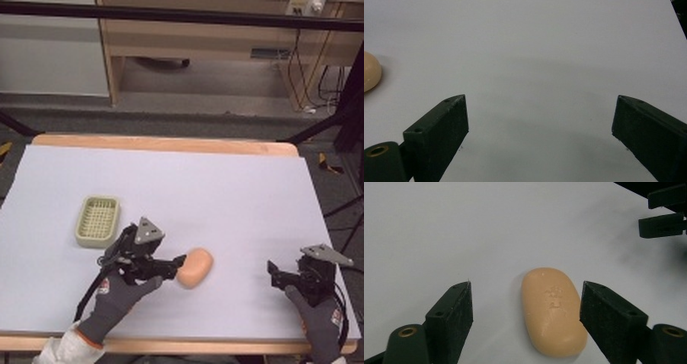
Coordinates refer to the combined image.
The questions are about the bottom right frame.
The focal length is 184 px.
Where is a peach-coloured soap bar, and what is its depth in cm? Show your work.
Pixel: (554, 311)
Edges: (543, 267), (561, 357)
Span in the image = sqrt((561 - 543)**2 + (357 - 267)**2) = 92 px
Physical span ~ 8.7 cm
Distance from the camera = focal length * physical span / span in the image = 184 * 8.7 / 92 = 17.4 cm
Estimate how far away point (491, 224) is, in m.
0.254
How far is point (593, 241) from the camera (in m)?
0.257
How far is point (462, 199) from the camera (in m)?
0.281
